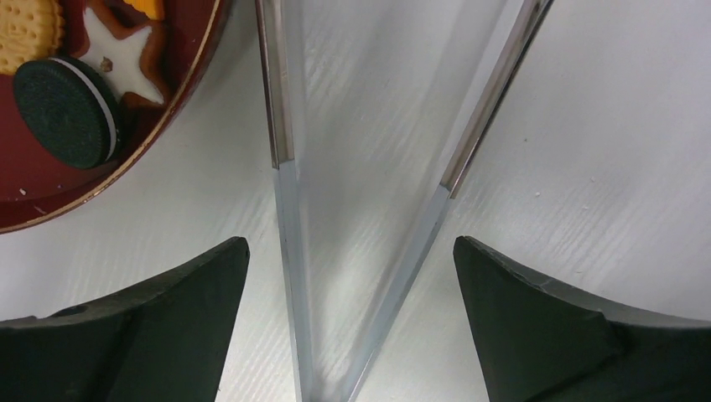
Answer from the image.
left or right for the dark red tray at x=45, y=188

Left, I think.

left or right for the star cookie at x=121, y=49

Left, I think.

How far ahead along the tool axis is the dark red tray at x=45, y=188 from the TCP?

3.3 cm more.

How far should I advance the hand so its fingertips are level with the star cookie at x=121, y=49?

Roughly 5.5 cm.

